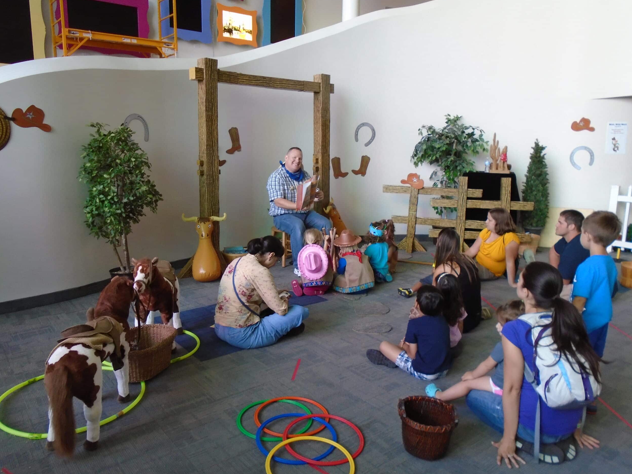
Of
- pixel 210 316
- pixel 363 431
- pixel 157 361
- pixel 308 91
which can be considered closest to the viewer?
pixel 363 431

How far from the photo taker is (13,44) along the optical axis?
703cm

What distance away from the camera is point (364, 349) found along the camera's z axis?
371 cm

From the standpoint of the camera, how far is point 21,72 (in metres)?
4.37

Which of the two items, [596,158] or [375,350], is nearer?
[375,350]

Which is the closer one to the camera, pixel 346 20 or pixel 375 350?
pixel 375 350

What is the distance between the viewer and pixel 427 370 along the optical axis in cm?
318

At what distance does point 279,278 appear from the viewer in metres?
5.63

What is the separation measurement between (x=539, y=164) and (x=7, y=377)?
682 cm

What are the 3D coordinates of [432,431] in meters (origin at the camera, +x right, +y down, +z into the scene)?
(0.56, 0.93, 2.30)

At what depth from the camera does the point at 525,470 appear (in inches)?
92.5

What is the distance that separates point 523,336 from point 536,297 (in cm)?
23

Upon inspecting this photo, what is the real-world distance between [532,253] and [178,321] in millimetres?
3781

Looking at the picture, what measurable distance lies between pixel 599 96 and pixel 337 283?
4.79m

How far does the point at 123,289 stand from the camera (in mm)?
2985

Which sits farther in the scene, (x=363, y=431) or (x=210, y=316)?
(x=210, y=316)

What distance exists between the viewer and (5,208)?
14.4 feet

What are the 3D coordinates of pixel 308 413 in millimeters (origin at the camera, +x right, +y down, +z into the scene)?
(-44, 1025, 2802)

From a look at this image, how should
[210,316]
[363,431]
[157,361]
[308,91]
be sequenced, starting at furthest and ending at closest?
[308,91]
[210,316]
[157,361]
[363,431]

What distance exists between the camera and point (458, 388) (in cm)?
275

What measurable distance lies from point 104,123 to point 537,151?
19.1ft

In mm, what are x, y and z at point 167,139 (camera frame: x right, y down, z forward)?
(-1784, -1173, 5773)

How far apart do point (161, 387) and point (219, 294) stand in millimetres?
830
